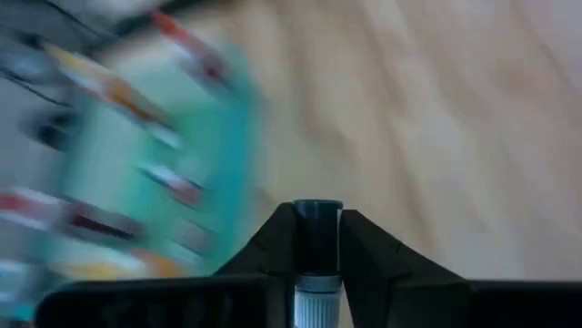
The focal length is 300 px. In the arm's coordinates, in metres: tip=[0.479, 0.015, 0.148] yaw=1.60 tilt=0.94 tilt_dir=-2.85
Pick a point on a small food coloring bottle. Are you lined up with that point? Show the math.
Small food coloring bottle: pixel (318, 239)
Where the gripper would land if lowered vertically: (320, 218)
Offset right in the picture ≈ 0.004 m
Offset up in the picture ≈ -0.012 m
Picture right, in the arm's axes = (cos(yaw), sin(yaw)) = (cos(1.60), sin(1.60)) = (-0.029, 1.000)
Picture up, in the arm's axes = (-sin(yaw), cos(yaw)) = (-1.000, -0.029)
Move = offset right · picture right + offset up · picture up = 0.004 · (-0.029, 1.000) + (-0.012) · (-1.000, -0.029) = (0.012, 0.004) m
Target = tip + move = (0.479, 0.015) + (0.012, 0.004) = (0.491, 0.019) m
Distance to move = √(0.012² + 0.004²) = 0.013 m
Lined up (within 0.02 m)? 0.013 < 0.02, so yes
